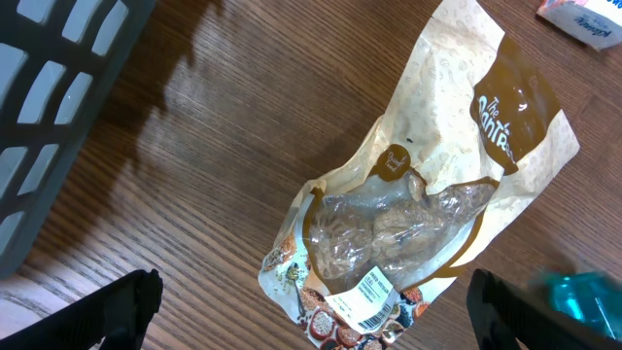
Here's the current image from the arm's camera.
The depth at the snack bag @ [427, 194] is 18 centimeters.
With the gripper as reference, the white barcode sticker @ [372, 297] sits to the right.
From the hand's current position, the snack bag @ [427, 194] is to the right.
For the arm to point straight at the white barcode sticker @ [372, 297], its up/down shift in the gripper's own frame is 8 centimeters down.
The axial distance from the jaws to the white barcode sticker @ [372, 297] is 7 centimeters.
